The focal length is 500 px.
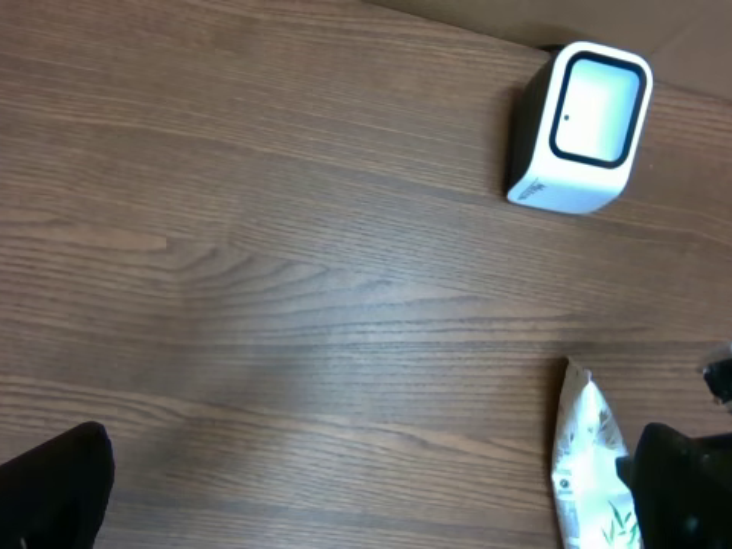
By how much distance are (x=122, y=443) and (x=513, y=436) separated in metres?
0.316

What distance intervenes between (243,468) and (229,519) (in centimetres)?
3.8

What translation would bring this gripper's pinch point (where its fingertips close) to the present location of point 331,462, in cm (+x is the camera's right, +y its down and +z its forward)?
(-2.6, 11.7, 30.1)

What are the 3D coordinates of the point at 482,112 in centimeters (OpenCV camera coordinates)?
(11.0, -15.4, 46.8)

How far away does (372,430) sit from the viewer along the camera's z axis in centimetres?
40.6

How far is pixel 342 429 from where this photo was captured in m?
0.401

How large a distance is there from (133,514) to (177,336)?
134mm

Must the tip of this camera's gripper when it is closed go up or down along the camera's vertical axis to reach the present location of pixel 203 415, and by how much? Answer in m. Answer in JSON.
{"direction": "down", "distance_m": 0.075}

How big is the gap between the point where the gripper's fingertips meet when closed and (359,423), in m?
0.321

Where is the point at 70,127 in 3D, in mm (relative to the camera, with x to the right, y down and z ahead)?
(-238, -119, 395)

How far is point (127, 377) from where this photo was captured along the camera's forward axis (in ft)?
1.234

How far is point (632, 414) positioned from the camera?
453 mm

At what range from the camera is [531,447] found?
1.410 feet

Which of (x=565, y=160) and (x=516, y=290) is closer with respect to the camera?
(x=565, y=160)

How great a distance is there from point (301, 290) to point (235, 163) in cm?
12.0

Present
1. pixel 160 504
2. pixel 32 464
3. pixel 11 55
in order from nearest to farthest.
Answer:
pixel 32 464
pixel 160 504
pixel 11 55

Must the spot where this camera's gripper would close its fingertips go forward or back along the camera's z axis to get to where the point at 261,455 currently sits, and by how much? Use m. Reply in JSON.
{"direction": "forward", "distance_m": 0.291}

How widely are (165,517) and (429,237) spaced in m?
0.307

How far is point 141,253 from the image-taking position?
391 millimetres

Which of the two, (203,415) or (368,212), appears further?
(368,212)

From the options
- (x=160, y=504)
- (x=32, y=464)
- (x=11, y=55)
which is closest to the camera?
(x=32, y=464)

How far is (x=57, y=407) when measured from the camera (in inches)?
14.32

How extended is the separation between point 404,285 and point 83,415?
27.0 cm

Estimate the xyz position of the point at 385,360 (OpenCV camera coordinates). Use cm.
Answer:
(1.6, 7.2, 41.6)

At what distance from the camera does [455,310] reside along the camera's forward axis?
434 millimetres

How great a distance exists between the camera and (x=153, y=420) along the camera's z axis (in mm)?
375

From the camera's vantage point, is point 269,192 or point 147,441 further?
point 269,192
